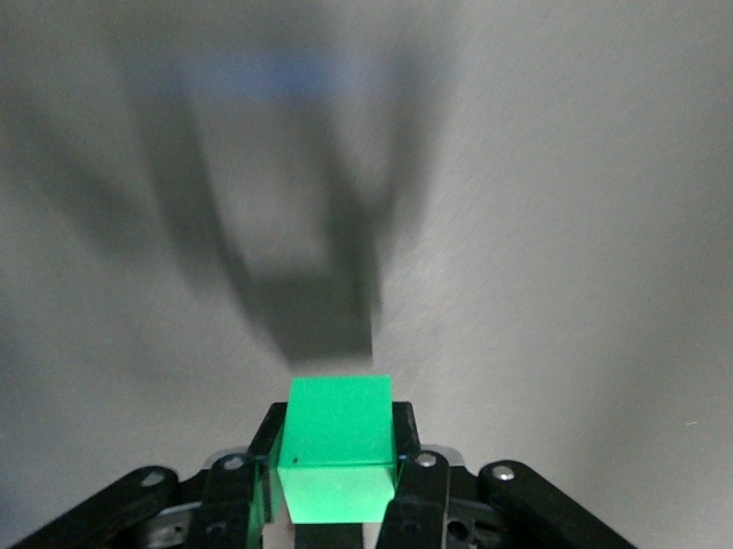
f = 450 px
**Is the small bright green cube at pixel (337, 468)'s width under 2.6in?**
yes

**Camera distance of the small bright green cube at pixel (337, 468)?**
12.6cm

